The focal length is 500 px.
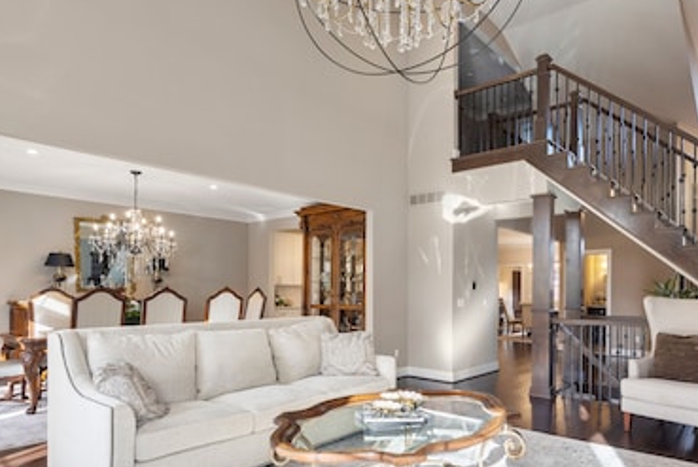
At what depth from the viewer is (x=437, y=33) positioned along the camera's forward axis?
6.53m

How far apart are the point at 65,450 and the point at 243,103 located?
10.7 ft

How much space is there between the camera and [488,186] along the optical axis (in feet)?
18.9

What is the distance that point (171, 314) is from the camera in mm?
5241

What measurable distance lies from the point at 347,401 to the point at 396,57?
16.6ft

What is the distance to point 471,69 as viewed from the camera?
7585 mm

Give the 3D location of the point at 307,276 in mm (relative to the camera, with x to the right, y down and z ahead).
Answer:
(-562, 649, 7020)

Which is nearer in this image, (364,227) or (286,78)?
(286,78)

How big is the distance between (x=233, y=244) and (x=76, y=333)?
231 inches

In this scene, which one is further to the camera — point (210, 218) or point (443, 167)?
point (210, 218)

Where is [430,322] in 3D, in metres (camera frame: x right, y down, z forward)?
(1.04, 1.15, 6.12)

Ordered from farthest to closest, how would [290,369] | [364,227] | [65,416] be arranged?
1. [364,227]
2. [290,369]
3. [65,416]

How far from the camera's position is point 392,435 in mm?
2261

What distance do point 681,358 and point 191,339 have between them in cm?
373

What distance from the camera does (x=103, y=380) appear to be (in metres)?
2.62

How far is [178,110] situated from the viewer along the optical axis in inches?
172

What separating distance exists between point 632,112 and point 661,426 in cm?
309

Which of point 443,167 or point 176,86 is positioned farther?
point 443,167

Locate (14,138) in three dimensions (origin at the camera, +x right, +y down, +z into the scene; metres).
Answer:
(-2.19, -0.59, 3.51)

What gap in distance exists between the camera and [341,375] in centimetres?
374

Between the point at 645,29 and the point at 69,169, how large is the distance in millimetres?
7140

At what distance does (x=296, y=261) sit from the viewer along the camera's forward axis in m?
8.95

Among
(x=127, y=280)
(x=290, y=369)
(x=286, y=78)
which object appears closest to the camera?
(x=290, y=369)
